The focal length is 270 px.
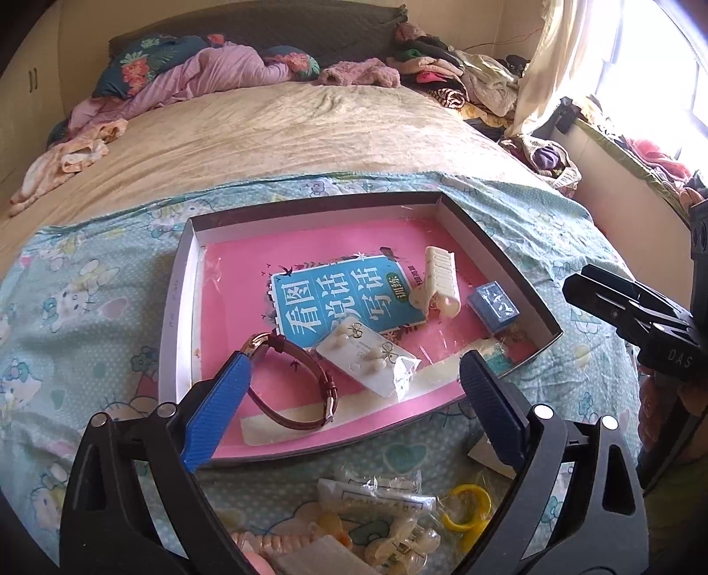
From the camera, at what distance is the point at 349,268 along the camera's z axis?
10.05 inches

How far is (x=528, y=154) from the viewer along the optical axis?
1176 millimetres

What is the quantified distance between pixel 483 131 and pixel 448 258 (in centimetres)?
162.7

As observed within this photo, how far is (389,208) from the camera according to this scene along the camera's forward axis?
31.3cm

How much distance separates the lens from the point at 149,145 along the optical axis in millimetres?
479

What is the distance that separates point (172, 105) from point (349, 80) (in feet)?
2.759

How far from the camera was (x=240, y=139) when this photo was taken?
47.6cm

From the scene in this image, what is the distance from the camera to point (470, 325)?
227mm

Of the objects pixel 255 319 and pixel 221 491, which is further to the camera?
pixel 255 319

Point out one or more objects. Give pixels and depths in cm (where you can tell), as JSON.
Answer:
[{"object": "brown-strapped watch", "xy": [300, 380], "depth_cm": 18.0}, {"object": "shallow box", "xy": [176, 283], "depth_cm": 18.8}, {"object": "yellow ring clip", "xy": [468, 508]}, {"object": "earring card", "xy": [367, 362], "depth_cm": 18.2}, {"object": "small blue box", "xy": [493, 308], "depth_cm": 21.0}]

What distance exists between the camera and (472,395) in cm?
9.5

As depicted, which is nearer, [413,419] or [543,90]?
[413,419]

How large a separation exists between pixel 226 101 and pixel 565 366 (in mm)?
1188

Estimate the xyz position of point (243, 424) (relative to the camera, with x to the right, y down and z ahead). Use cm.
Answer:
(-7.2, 9.4, 15.2)

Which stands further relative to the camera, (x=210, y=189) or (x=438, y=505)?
(x=210, y=189)

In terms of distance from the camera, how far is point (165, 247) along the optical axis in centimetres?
25.0

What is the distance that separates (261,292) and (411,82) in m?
1.648

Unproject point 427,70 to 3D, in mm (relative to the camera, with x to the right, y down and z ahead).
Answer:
(421, -1204, 1165)
